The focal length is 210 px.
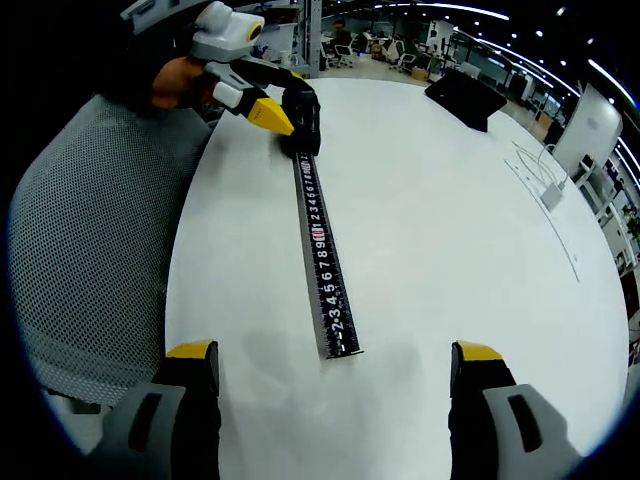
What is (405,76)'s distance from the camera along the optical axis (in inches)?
117.28

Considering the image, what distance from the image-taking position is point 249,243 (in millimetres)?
190

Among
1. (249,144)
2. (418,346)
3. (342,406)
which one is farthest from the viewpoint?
(249,144)

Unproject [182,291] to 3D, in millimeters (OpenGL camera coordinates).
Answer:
(-136, -43, -161)

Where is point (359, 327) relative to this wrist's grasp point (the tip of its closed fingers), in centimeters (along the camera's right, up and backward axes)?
(2.0, -0.2, -2.9)

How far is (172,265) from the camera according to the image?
6.83 inches

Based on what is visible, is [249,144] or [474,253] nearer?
[474,253]

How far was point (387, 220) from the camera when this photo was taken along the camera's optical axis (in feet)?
0.685

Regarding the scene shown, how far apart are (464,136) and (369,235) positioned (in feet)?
1.207

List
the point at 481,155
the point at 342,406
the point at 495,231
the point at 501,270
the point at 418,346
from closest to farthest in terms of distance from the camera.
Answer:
1. the point at 342,406
2. the point at 418,346
3. the point at 501,270
4. the point at 495,231
5. the point at 481,155

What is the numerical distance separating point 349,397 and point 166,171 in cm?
33.5

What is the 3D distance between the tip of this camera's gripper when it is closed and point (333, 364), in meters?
0.029

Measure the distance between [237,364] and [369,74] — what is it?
13.576 ft

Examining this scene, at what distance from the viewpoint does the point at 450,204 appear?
0.228 meters

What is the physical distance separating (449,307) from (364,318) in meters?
0.080

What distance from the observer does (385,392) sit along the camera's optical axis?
0.417ft

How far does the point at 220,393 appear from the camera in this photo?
0.119 metres

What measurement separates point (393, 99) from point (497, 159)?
281 millimetres

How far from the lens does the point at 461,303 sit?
16.4 cm

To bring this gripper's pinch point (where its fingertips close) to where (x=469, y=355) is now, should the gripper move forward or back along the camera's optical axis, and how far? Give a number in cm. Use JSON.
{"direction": "back", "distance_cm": 4.7}

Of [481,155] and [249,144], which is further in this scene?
[481,155]

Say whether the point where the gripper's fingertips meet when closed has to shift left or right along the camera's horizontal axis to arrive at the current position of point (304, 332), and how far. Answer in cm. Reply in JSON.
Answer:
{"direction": "left", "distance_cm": 2.2}

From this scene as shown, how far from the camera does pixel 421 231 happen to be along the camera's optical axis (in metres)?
0.204

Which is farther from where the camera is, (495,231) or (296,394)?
(495,231)

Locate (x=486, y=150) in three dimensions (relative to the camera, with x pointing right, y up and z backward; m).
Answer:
(0.335, 0.202, -0.325)

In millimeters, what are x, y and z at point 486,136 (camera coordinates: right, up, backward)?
(397, 274, -370)

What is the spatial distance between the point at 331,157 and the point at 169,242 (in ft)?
0.768
